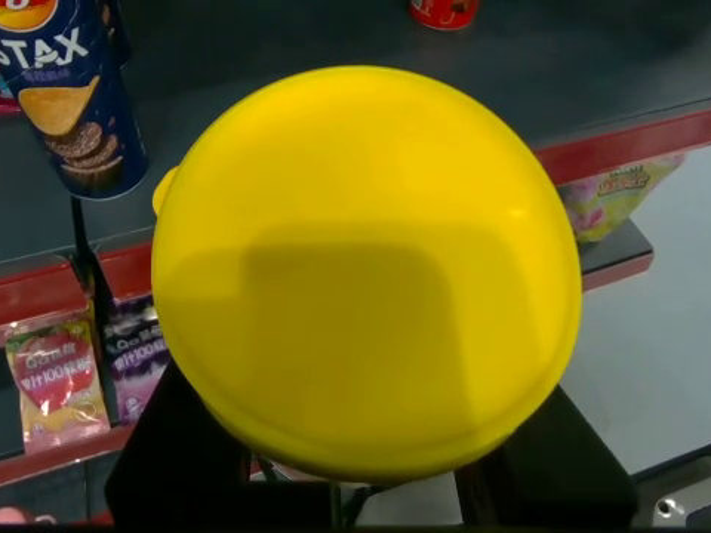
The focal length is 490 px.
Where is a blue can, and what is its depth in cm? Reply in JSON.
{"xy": [46, 42], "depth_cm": 24.4}
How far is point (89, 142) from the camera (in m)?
0.30
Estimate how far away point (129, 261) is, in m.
0.33
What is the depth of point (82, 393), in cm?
66.9
